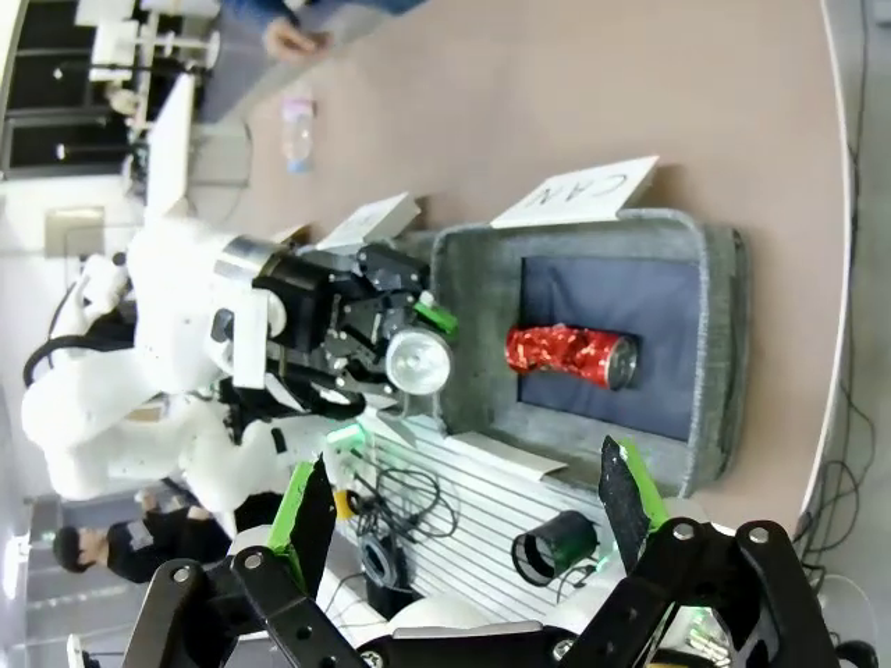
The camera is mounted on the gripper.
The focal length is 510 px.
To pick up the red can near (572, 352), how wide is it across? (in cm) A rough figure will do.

Roughly 4 cm.

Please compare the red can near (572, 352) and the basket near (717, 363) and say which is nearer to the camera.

The basket, by the look of it.

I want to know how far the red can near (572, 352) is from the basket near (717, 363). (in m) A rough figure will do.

Estimated: 0.15 m.

